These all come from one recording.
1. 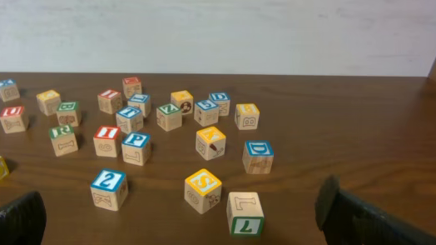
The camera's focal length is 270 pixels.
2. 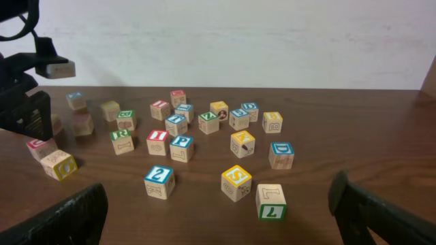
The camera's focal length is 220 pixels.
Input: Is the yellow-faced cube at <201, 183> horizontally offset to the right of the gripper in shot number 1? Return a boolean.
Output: True
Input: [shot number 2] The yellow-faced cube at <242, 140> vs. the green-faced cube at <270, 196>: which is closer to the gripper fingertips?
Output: The green-faced cube.
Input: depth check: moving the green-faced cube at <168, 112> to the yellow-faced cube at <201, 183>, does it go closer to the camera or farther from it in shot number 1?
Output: Closer.
